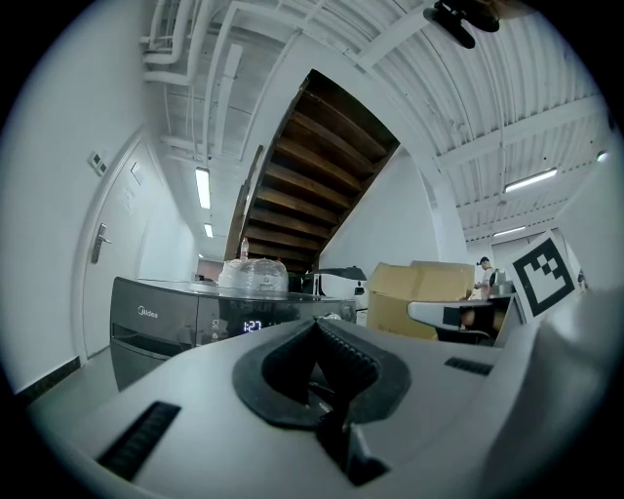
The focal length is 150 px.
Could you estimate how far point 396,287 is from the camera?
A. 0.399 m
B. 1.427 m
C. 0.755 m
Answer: C.
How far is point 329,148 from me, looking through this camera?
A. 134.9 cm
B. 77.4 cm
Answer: A.
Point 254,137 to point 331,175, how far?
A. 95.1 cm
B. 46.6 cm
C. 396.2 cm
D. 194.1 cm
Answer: A.
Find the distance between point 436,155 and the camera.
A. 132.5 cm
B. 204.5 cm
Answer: A.
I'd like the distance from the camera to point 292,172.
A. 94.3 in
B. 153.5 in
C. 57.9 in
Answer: C.
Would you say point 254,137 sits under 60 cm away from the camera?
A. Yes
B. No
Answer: B.
